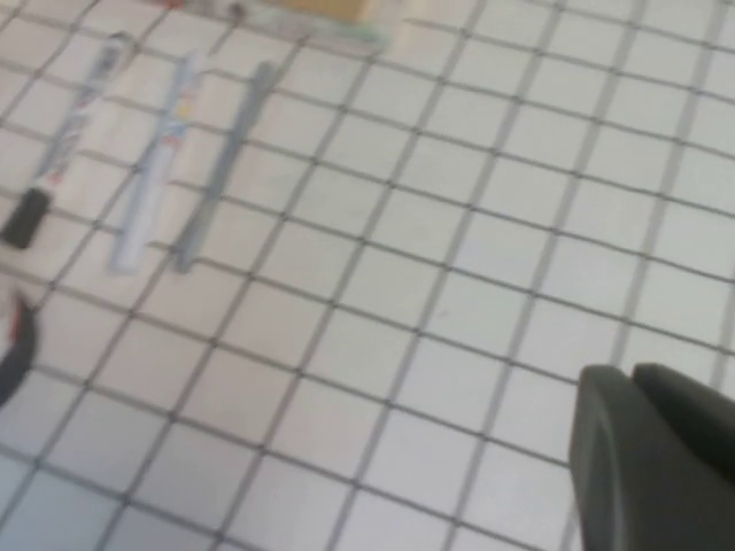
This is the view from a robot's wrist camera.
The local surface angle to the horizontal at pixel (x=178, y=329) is 0°.
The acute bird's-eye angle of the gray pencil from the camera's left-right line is 75°.
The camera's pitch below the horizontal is 61°.
